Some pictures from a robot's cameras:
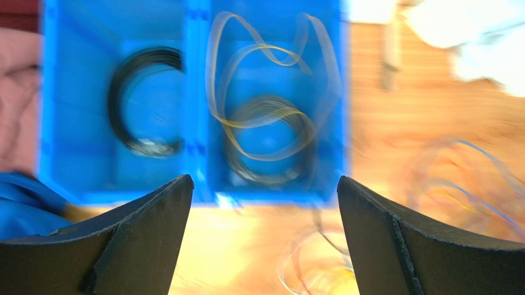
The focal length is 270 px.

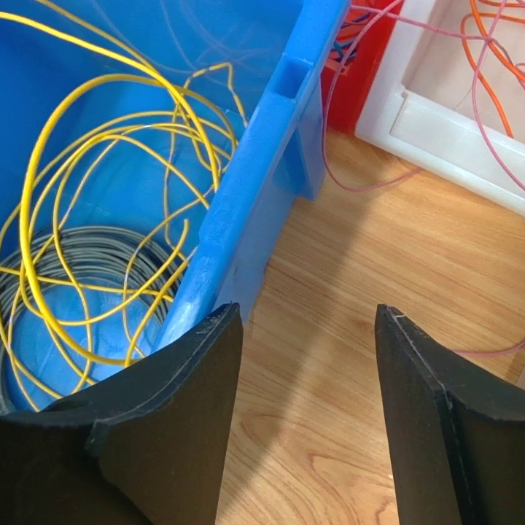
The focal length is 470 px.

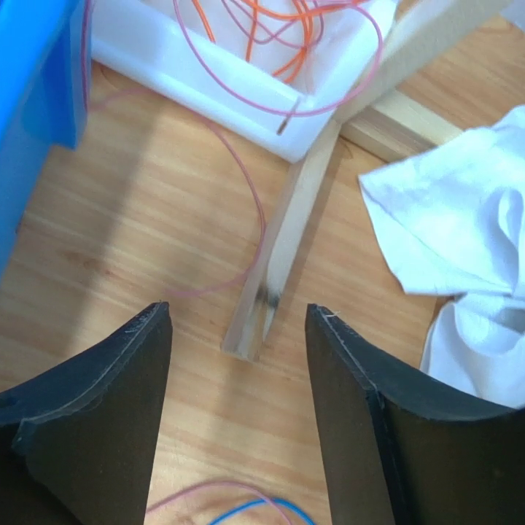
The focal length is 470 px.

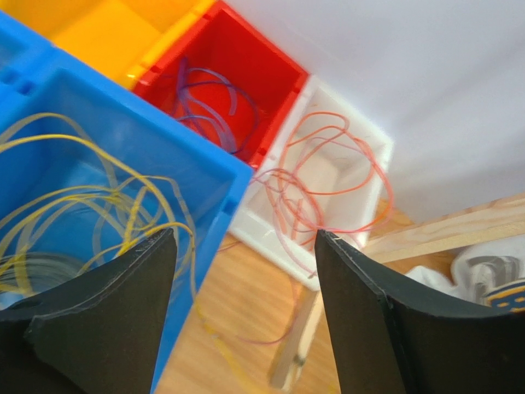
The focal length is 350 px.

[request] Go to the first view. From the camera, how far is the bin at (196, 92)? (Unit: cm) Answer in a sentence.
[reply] The bin at (196, 92) sits 26.1 cm from the camera.
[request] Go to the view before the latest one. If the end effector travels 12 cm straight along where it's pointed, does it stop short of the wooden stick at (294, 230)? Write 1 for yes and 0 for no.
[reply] 0
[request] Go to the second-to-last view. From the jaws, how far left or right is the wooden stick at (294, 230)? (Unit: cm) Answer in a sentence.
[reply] Laterally, the wooden stick at (294, 230) lies away from the gripper tips by 2.6 cm right.
